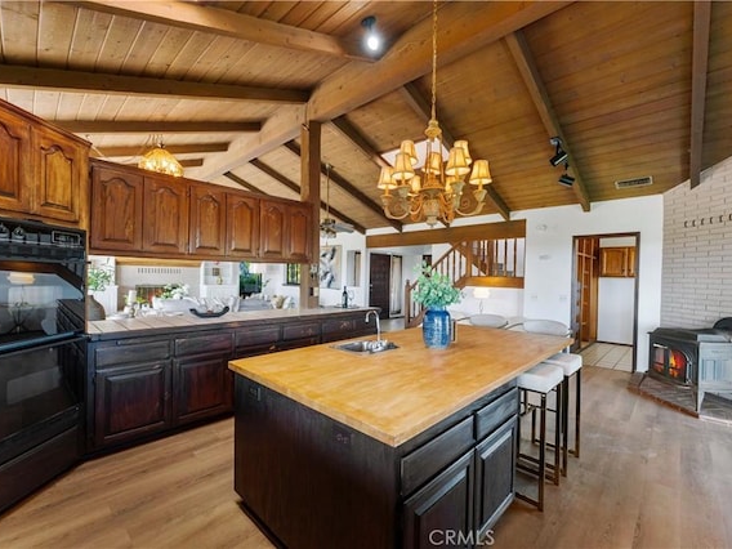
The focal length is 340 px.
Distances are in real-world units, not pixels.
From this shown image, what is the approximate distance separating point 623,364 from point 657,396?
186 centimetres

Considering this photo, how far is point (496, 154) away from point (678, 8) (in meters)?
2.43

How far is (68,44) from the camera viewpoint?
2655 millimetres

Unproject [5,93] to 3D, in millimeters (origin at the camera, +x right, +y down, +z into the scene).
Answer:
(-3301, -1661, 3167)

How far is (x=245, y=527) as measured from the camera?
1.91 metres

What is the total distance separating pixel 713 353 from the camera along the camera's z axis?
3.56 metres

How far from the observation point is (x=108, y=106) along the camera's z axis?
3767 mm

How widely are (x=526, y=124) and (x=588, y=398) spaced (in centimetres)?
351

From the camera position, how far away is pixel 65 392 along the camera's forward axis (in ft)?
7.80

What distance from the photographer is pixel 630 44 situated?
3.14 meters

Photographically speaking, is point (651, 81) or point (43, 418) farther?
point (651, 81)

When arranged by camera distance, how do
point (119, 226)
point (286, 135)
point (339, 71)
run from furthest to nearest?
point (286, 135), point (339, 71), point (119, 226)

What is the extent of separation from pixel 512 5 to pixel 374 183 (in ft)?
14.6

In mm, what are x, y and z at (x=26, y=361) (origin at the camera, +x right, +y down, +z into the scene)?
(-2078, 532, 2113)

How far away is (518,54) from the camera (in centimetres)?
330

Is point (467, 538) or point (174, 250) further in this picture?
point (174, 250)

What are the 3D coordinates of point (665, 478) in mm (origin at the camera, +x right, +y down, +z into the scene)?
(2139, 1457, 2376)

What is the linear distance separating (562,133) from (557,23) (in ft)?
4.94

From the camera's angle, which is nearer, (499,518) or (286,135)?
(499,518)

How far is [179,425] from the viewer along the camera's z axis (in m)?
2.98

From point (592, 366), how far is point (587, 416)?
8.16 ft

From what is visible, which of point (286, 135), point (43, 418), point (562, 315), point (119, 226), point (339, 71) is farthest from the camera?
point (562, 315)

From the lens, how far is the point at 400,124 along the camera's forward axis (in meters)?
4.96
